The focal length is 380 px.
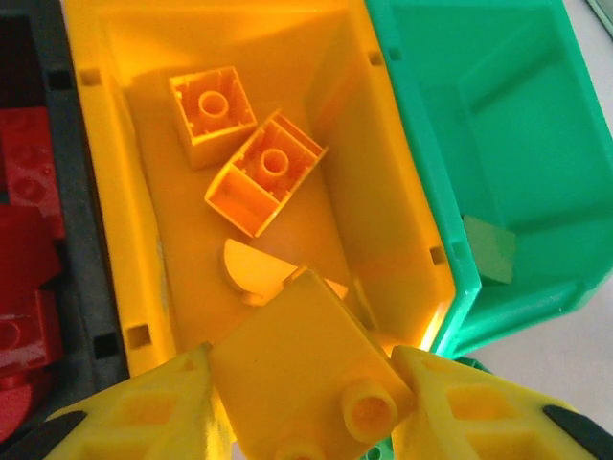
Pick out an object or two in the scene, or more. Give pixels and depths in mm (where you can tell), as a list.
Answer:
- black container [81, 316]
- yellow lego [306, 379]: 75 mm
- green container [431, 181]: 156 mm
- yellow container [105, 191]: 122 mm

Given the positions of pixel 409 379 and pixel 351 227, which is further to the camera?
pixel 351 227

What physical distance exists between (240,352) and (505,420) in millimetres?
50

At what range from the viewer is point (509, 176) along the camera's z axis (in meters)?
0.247

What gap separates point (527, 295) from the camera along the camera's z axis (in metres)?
0.203

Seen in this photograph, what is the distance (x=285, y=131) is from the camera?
18.0cm

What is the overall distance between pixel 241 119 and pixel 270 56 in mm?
33

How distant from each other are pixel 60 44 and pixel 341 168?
12.9cm

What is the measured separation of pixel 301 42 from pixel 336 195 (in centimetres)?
8.1

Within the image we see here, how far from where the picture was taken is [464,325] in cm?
18.6

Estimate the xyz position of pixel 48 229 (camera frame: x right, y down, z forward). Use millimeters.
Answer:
(-114, 0, 164)

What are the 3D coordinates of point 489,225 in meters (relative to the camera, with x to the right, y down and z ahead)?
(0.105, -0.002, 0.216)

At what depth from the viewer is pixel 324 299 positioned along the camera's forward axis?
0.083 metres

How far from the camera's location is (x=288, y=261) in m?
0.210

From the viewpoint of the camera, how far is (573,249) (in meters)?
0.216

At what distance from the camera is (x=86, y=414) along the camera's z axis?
0.207 ft

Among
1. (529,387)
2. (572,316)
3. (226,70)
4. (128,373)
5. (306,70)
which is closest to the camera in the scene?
(128,373)

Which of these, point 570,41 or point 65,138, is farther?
point 570,41
